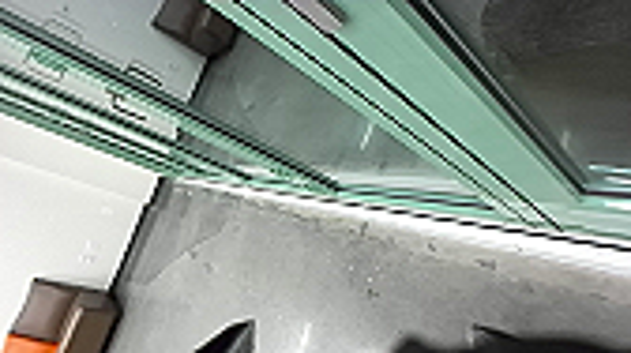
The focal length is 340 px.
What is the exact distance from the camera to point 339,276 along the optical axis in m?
1.515

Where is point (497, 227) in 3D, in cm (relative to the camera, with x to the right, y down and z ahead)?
(58.0, 16.1, 107.5)

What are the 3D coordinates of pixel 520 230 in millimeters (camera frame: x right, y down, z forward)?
(619, 165, 1021)

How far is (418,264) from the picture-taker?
4.057ft

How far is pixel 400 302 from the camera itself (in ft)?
4.047

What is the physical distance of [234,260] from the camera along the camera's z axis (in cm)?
233.9

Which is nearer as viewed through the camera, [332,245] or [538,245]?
[538,245]

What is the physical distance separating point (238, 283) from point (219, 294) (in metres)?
0.248

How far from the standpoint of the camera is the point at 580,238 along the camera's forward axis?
0.899 meters

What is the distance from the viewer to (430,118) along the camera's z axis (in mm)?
559

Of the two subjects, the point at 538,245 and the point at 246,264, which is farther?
the point at 246,264

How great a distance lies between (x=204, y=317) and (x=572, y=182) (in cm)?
233.9

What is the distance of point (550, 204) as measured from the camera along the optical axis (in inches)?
30.27

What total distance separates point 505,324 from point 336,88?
0.855m

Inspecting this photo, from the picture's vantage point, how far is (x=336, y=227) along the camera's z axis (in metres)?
1.661

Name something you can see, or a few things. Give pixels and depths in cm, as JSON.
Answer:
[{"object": "pale sill", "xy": [396, 219], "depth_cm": 139.8}]

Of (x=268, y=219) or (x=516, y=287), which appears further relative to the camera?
(x=268, y=219)

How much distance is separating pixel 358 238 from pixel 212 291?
4.637 feet
